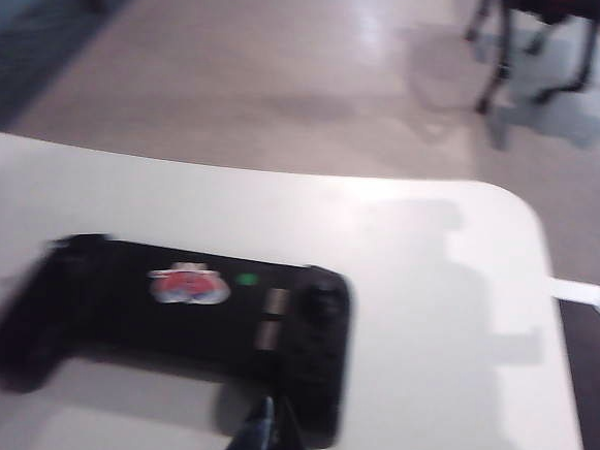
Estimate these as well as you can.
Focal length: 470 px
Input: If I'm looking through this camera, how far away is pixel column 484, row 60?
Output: Approximately 191.5 centimeters
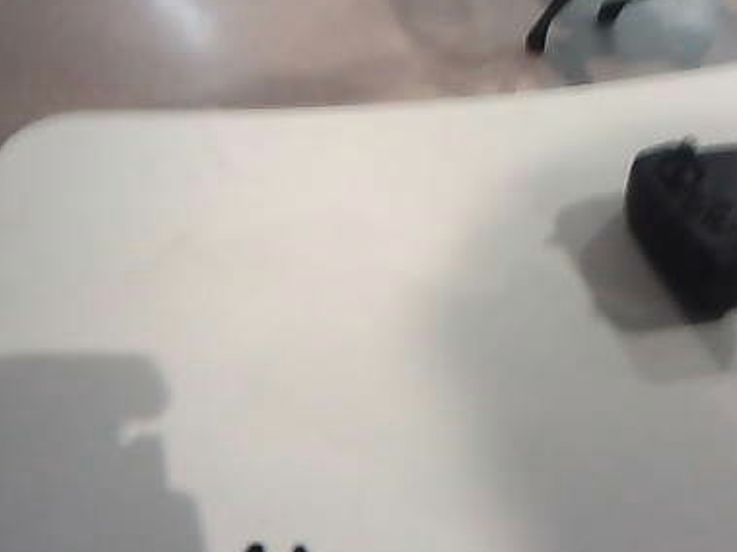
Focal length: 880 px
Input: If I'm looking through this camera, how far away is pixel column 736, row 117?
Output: Approximately 59.7 centimeters
